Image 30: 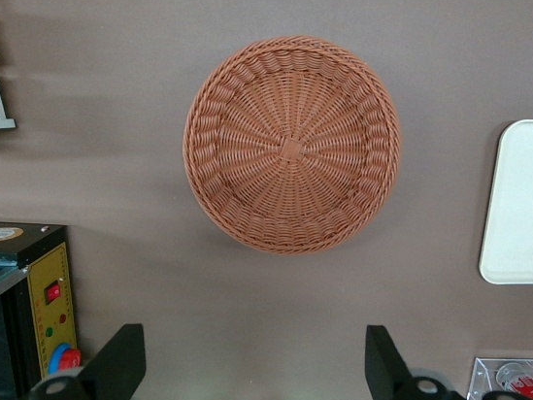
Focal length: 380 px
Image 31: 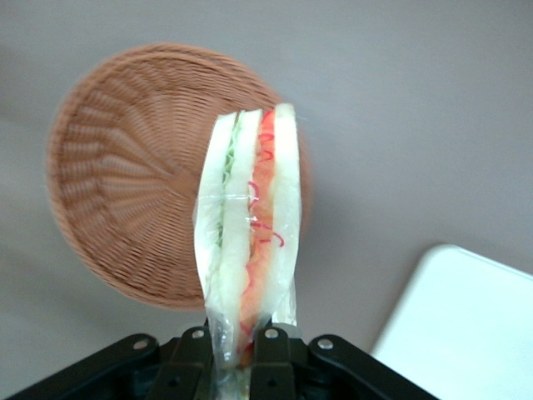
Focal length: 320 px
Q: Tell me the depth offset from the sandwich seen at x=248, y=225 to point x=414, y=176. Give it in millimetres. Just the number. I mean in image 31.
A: 249
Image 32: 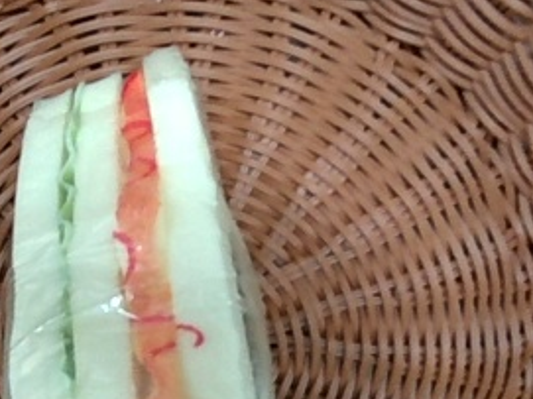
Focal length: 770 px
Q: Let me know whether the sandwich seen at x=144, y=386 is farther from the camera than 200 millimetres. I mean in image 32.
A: Nope.
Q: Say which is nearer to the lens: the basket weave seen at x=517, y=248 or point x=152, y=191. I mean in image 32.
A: point x=152, y=191
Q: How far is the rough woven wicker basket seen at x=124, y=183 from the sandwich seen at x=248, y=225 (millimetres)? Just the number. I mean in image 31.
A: 312
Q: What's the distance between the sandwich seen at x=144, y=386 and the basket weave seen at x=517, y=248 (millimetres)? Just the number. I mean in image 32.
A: 138
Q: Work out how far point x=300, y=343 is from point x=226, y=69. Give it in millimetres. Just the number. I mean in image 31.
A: 278
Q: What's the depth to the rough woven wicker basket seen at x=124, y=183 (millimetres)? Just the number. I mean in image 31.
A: 399
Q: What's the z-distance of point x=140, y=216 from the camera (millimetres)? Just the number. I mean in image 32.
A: 164
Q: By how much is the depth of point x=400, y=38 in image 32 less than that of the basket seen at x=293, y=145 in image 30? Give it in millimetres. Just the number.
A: 323
